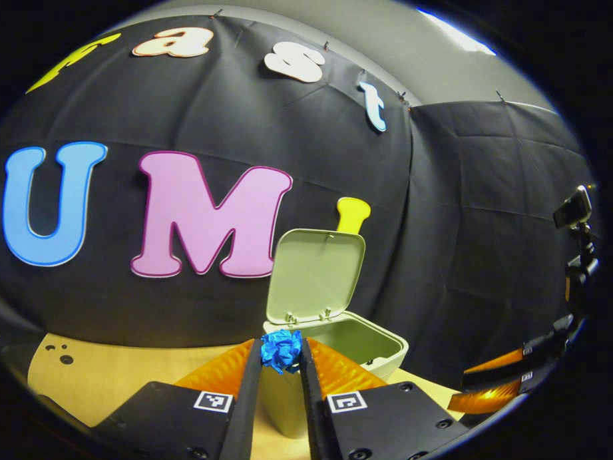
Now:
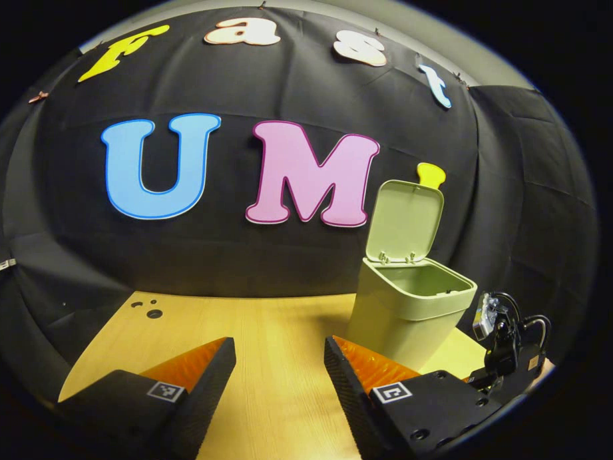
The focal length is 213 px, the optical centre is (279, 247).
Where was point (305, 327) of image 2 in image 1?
hidden
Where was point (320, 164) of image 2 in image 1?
[217, 205]
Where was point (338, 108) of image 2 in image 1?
[248, 134]
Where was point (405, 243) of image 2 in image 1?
[317, 300]
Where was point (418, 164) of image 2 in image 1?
[339, 199]
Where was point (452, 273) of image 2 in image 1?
[376, 330]
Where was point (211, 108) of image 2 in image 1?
[101, 136]
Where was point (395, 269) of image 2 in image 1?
[306, 328]
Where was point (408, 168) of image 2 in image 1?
[327, 205]
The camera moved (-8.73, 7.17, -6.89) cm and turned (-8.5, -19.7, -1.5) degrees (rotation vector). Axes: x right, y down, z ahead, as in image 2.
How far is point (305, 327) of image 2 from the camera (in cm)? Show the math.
Same point in image 1: hidden, so can't triangulate
Depth ≈ 55.7 cm
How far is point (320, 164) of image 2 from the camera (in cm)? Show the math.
Same point in image 1: (217, 205)
Lens distortion: too large to triangulate
Depth ≈ 52.1 cm
